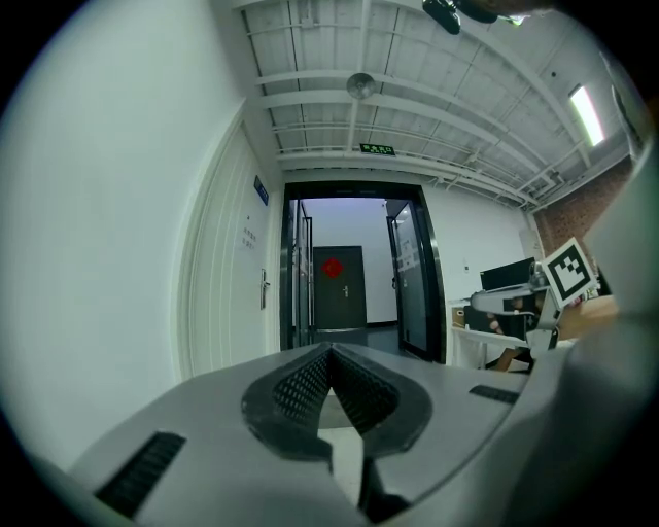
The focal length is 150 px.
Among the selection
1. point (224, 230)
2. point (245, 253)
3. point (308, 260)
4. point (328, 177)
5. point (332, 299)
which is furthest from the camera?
point (332, 299)

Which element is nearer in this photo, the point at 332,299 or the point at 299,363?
the point at 299,363

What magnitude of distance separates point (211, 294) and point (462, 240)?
2747mm

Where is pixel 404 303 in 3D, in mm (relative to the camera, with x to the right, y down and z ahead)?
(1214, 622, 2294)

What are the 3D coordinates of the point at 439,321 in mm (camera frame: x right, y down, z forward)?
(1351, 700, 1591)

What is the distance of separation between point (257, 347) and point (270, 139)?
191.6 centimetres

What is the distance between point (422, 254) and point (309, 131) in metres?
1.99

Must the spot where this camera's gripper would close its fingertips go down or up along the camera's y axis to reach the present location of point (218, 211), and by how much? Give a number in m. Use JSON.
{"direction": "up", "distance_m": 0.323}

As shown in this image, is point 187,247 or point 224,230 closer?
point 187,247

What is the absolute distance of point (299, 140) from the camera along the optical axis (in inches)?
60.27

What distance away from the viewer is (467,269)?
169.9 centimetres

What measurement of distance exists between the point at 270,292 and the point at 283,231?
76.6 cm

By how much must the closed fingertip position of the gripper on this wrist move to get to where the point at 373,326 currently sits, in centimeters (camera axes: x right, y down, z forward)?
(123.8, 167.4, 390.8)

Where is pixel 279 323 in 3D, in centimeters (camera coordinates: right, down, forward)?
(-49.3, 60.7, 148.8)

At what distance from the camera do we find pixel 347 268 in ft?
14.32

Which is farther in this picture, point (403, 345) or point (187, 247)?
point (403, 345)

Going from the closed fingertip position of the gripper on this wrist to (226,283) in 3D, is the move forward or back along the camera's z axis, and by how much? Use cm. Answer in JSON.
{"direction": "forward", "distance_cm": 62.9}

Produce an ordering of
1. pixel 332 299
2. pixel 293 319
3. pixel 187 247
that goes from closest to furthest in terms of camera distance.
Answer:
pixel 187 247
pixel 293 319
pixel 332 299

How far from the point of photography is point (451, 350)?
150.0cm

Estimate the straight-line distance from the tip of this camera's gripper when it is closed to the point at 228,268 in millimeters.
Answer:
861

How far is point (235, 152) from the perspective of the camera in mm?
756

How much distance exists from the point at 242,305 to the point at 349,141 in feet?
5.77

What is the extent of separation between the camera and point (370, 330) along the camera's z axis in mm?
3824

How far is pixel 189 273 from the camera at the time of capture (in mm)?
462

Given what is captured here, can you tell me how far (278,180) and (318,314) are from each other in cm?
338.2

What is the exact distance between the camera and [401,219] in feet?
7.56

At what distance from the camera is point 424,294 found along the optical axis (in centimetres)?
172.3
